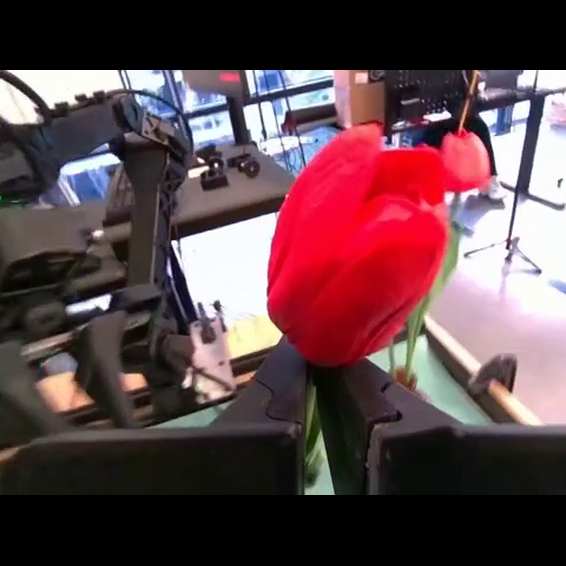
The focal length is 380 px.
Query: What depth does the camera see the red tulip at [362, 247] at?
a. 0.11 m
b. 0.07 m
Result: b
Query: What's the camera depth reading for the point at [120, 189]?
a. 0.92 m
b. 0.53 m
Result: a
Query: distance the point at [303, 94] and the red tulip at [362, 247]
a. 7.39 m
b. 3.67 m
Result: b
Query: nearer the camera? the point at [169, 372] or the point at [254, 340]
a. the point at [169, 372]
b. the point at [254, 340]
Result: a
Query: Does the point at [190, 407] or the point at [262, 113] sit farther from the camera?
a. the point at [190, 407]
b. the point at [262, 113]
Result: b
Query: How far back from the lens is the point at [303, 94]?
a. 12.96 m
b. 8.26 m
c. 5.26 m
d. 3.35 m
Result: d
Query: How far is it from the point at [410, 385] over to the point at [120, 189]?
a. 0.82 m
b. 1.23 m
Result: a
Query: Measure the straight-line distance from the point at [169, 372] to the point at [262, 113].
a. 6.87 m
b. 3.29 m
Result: b
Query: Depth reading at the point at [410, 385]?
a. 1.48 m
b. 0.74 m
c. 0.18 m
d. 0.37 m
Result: d
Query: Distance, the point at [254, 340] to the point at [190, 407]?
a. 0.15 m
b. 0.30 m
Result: a
